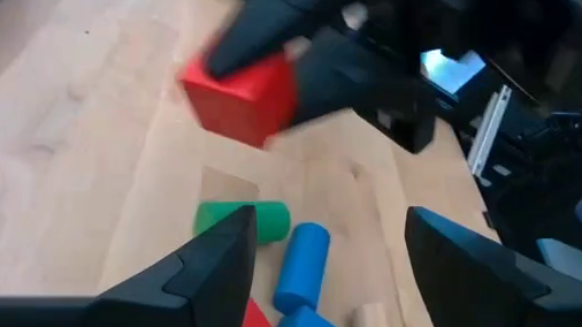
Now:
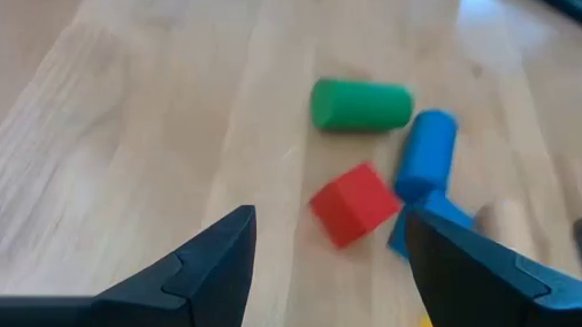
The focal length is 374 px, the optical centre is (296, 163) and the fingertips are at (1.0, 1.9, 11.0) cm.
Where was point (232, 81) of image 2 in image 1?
[116, 205]
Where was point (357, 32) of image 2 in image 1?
[245, 145]
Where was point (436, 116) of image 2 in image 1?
[311, 229]
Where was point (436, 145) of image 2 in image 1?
[309, 259]
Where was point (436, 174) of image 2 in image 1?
[307, 289]
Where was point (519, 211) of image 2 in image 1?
[382, 312]
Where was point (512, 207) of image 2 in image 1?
[377, 309]
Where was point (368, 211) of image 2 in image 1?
out of view
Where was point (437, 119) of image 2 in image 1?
[312, 232]
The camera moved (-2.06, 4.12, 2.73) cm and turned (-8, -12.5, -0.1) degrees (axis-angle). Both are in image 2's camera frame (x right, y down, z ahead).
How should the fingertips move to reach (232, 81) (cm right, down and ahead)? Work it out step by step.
In image 1: (116, 205)
Lens distortion: small
Corrected for the turn = (116, 205) rotated by (8, 12.5, 0.1) degrees = (209, 151)
Parallax in y = 151 - 81 = 70 px
Pixels from centre = 151 - 163 = -12 px
Depth = (focal length * move down - pixels from centre * move ahead) / parallax = (374 * 4.12 - (-12) * 2.73) / 70 = (1540.88 - (-32.76)) / 70 = 1573.64 / 70 = 22.5 cm
Right of the camera = (x - centre x) * depth / focal length = (232 - 296) * 22.5 / 374 = -3.9 cm
Down from the camera = (y - centre y) * depth / focal length = (81 - 163) * 22.5 / 374 = -4.9 cm
Offset = (right, down, depth) - fingertips = (-3.9, -4.9, 22.5) - (1.0, 1.9, 11.0) = (-4.9, -6.8, 11.5) cm
Would closing now pinch that exact spot? no
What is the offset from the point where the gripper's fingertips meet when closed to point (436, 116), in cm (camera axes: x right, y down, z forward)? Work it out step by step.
In image 1: (311, 229)
Lens distortion: small
Corrected for the turn = (311, 229) rotated by (8, 12.5, 0.1) degrees = (394, 177)
Parallax in y = 177 - 116 = 61 px
Pixels from centre = 177 - 163 = 14 px
Depth = (focal length * move down - pixels from centre * move ahead) / parallax = (374 * 4.12 - 14 * 2.73) / 61 = (1540.88 - 38.22) / 61 = 1502.66 / 61 = 24.6 cm
Right of the camera = (x - centre x) * depth / focal length = (436 - 296) * 24.6 / 374 = 9.2 cm
Down from the camera = (y - centre y) * depth / focal length = (116 - 163) * 24.6 / 374 = -3.1 cm
Offset = (right, down, depth) - fingertips = (9.2, -3.1, 24.6) - (1.0, 1.9, 11.0) = (8.2, -5.0, 13.6) cm
Would closing now pinch that exact spot? no
